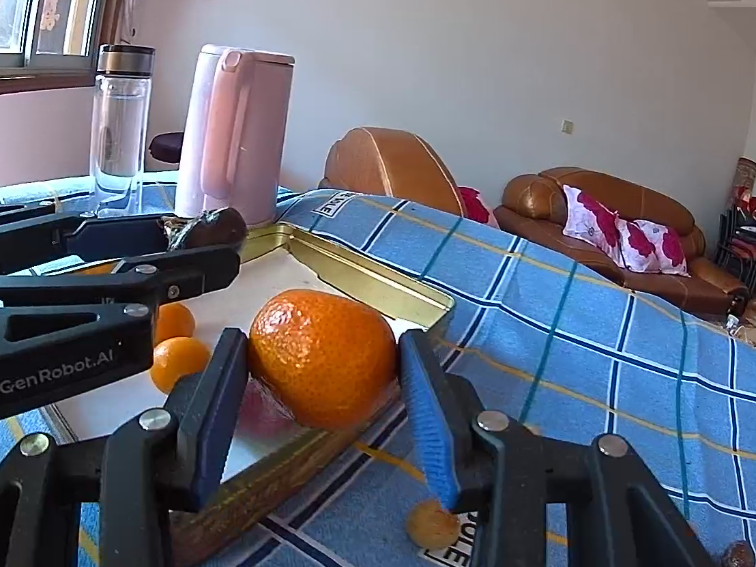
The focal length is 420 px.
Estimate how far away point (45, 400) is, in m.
0.082
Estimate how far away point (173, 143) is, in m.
2.025
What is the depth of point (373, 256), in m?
0.475
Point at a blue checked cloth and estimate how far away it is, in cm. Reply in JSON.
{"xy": [316, 550], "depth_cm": 15.3}
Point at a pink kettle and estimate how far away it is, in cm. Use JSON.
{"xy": [233, 138], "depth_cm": 43.6}
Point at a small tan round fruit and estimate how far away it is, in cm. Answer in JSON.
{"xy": [430, 526], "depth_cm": 15.5}
